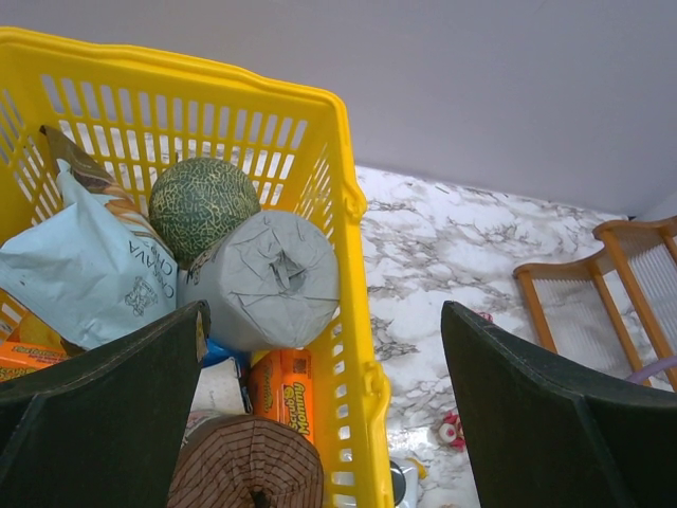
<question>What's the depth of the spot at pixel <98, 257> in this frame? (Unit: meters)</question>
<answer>0.285 meters</answer>
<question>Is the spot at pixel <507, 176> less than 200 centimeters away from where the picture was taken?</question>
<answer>yes</answer>
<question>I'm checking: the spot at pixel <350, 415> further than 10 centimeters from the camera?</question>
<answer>yes</answer>
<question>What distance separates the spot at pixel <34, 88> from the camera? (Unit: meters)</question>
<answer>0.377 meters</answer>
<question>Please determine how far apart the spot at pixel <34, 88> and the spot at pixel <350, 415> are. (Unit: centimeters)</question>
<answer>40.4 centimeters</answer>
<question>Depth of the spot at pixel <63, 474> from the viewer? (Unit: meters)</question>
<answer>0.073 meters</answer>
